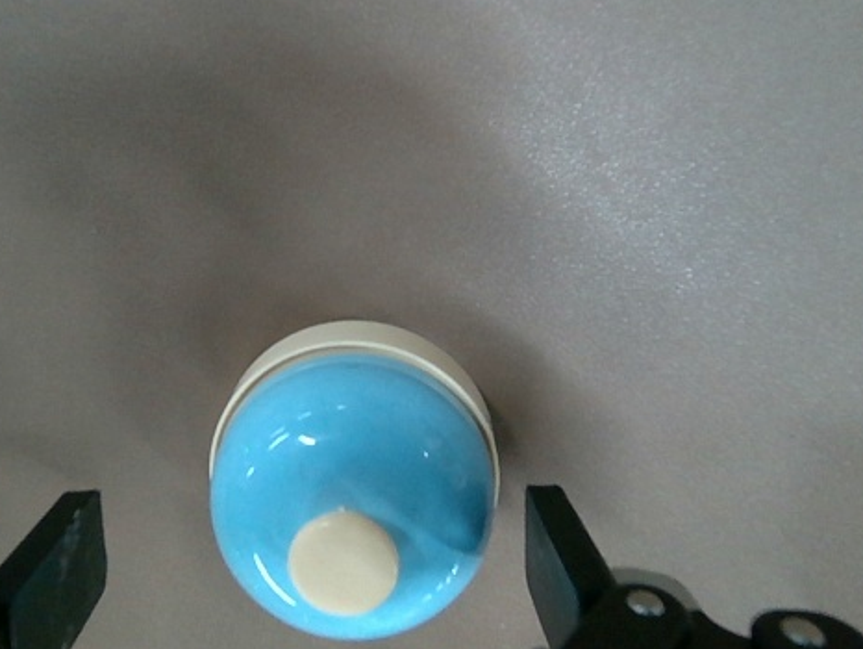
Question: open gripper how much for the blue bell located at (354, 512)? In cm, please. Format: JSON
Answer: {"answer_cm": 5.6}

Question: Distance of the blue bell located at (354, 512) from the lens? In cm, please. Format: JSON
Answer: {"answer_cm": 12.6}

